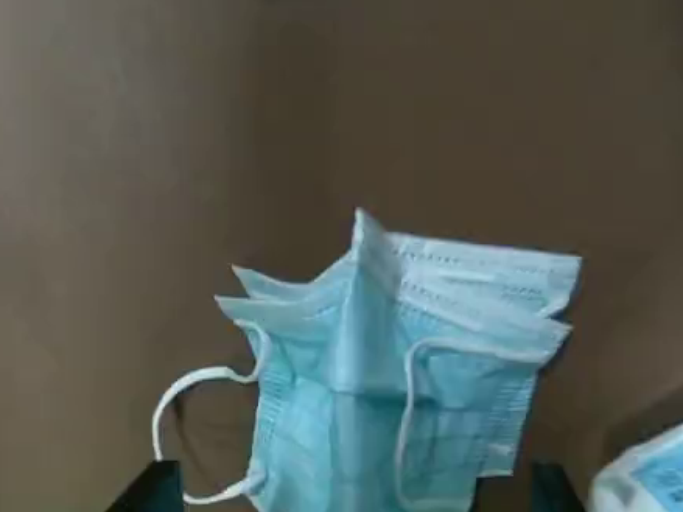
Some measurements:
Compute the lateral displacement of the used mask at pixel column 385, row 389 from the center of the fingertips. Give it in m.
right: 0.005 metres
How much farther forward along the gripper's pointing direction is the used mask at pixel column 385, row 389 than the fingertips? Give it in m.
0.039 metres
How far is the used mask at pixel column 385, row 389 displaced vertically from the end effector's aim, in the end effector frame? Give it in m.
up: 0.010 metres
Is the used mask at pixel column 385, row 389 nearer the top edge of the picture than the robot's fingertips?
yes
